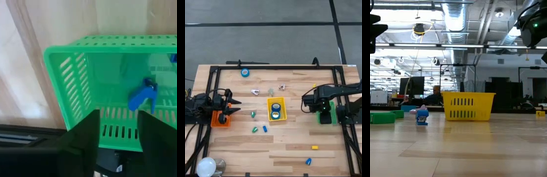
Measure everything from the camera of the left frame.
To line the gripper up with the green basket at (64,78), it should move 43 mm to the left and 18 mm up.
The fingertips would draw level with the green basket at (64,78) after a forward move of 32 mm.
